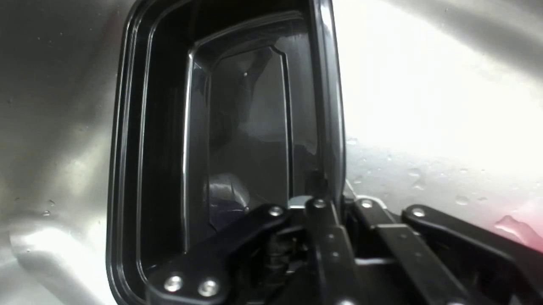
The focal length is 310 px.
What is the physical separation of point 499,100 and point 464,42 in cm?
4.8

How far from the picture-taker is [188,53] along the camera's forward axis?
25.3 cm

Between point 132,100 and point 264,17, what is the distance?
0.364 feet

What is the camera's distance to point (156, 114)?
0.226m

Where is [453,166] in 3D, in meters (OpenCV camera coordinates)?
(0.131, 0.009, 0.225)

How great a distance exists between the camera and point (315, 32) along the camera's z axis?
0.153 m

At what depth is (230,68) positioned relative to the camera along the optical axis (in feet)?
0.807

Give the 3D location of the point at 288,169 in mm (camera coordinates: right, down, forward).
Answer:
(12, 11, 219)

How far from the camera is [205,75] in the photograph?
0.254 meters

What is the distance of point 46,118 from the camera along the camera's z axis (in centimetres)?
26.3

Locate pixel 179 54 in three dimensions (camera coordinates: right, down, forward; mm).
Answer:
(-72, -78, 246)

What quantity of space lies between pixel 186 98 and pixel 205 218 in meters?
0.096

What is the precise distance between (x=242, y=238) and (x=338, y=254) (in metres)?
0.032

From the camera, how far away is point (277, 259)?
12.3cm

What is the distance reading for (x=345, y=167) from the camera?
0.144m

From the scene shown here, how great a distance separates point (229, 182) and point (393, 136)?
0.419ft

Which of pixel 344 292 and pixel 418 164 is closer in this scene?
pixel 344 292

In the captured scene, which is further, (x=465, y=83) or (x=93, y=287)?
(x=93, y=287)

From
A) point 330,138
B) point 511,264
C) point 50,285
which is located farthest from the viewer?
point 50,285

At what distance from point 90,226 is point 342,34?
28.1cm

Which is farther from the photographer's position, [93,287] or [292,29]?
[93,287]

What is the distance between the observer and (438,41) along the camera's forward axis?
0.746 ft

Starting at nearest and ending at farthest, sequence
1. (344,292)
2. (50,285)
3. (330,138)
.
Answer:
(344,292), (330,138), (50,285)
